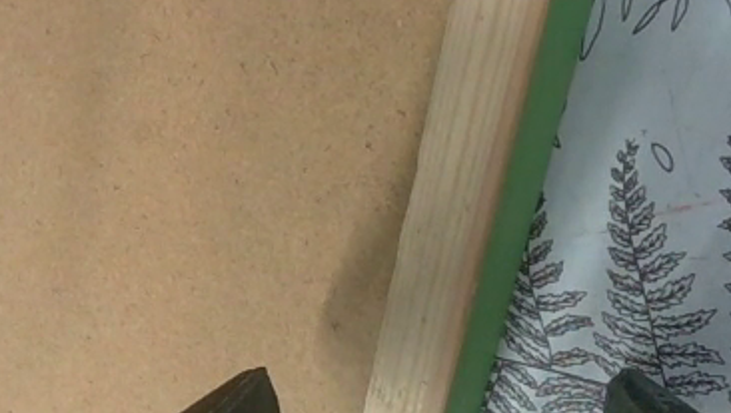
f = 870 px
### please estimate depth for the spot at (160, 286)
That's 18.8 cm.

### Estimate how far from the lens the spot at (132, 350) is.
Roughly 19.8 cm.

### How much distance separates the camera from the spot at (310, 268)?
The depth is 16.6 cm.

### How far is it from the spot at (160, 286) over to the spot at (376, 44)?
7.5 cm

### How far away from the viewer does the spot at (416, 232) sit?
Roughly 15.0 cm.

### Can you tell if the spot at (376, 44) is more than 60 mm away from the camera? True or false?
true

